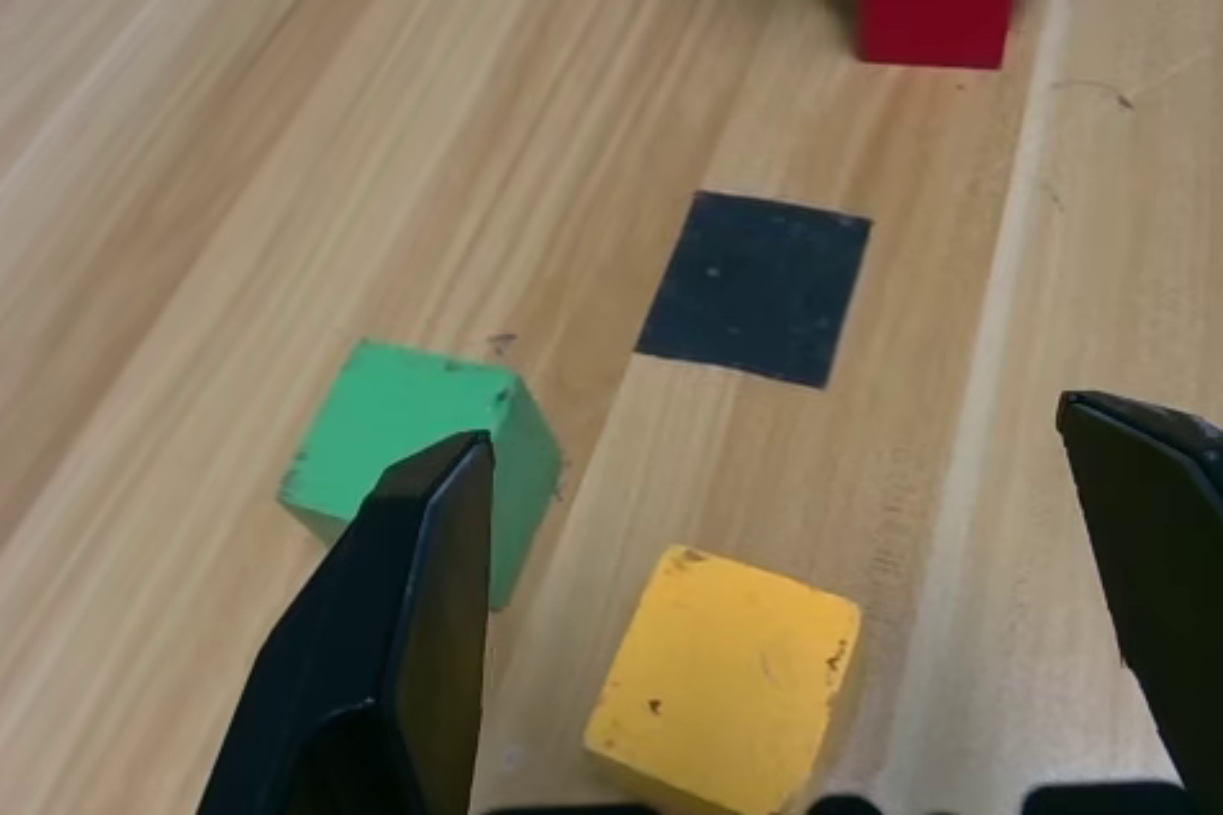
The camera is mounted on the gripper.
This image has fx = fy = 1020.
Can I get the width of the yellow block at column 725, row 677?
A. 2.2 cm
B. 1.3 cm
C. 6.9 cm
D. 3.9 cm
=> D. 3.9 cm
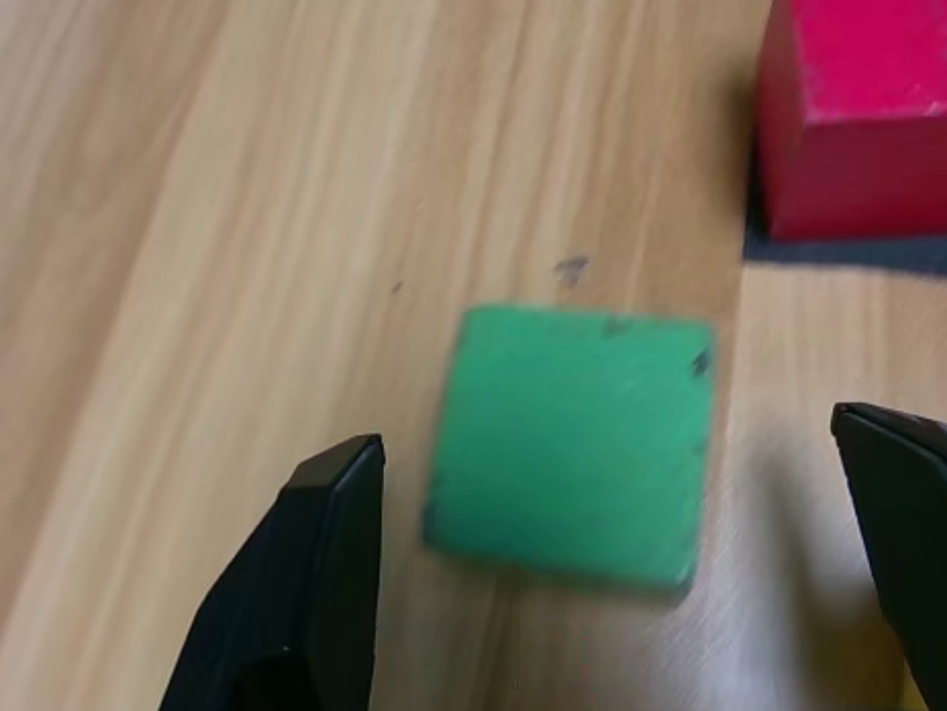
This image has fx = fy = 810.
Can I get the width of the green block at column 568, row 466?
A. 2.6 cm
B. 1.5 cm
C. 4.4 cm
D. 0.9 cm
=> C. 4.4 cm
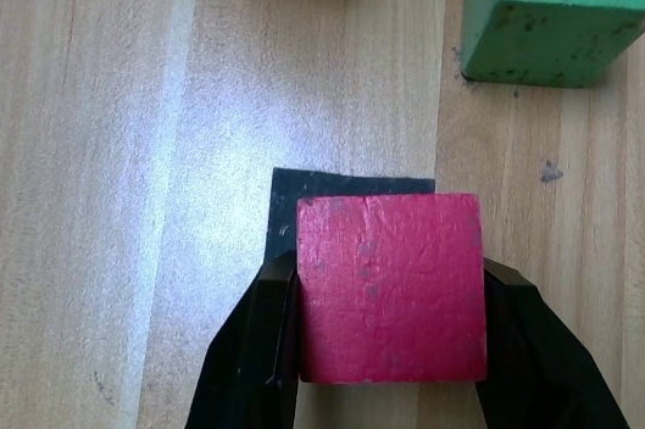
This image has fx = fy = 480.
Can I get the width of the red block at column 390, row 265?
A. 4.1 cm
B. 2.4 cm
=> A. 4.1 cm
